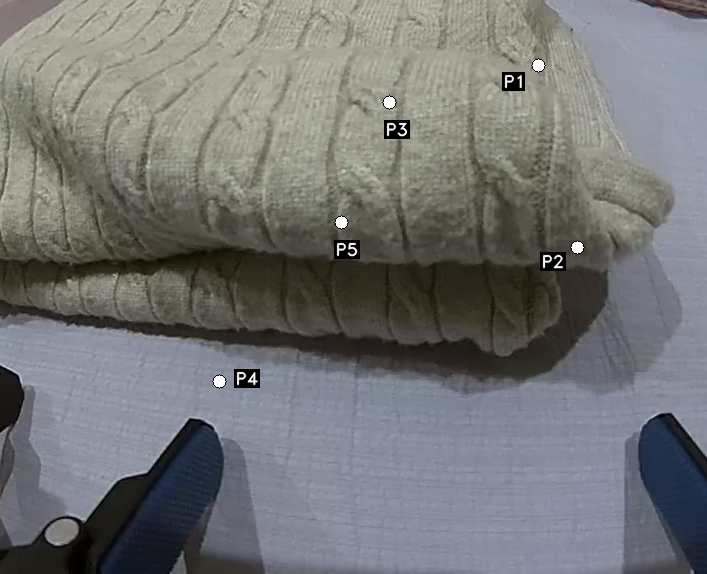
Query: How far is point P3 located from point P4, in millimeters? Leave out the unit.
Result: 84
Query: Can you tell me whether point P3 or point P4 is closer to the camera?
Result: point P3
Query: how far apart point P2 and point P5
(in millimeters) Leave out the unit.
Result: 46
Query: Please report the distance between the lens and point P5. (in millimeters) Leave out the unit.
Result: 96
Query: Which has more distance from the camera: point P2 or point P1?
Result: point P1
